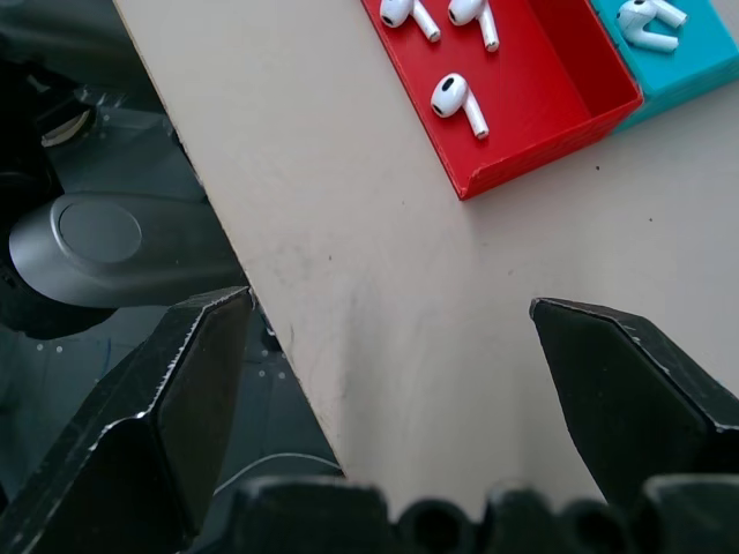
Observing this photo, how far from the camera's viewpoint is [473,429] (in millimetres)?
176

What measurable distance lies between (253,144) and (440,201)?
88 millimetres

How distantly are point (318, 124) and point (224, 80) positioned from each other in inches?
2.00

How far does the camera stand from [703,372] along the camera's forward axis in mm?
66

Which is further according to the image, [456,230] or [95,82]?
[95,82]

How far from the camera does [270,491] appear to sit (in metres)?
0.052

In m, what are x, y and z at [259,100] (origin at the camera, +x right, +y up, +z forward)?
(-0.048, 0.081, 0.210)

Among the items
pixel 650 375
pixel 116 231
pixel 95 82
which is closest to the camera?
pixel 650 375

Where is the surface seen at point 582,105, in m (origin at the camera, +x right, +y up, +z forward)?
(0.096, 0.075, 0.196)

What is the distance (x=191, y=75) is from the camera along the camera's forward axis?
213 mm

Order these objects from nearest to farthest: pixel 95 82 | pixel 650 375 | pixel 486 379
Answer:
1. pixel 650 375
2. pixel 486 379
3. pixel 95 82

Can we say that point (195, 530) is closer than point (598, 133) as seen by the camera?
Yes

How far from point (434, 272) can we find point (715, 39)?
0.158 metres

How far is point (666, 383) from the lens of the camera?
6.4cm

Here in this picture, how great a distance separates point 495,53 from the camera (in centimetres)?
20.4

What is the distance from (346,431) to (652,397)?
0.424 ft

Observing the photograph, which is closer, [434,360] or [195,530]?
[195,530]

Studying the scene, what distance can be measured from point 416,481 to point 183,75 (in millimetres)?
207

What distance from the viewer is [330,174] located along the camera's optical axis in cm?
20.1

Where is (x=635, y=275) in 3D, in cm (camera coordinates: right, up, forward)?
(11.0, 0.1, 18.3)

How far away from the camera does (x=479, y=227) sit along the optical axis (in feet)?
0.629

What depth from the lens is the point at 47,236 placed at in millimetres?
319

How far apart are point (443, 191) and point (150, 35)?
0.160 m
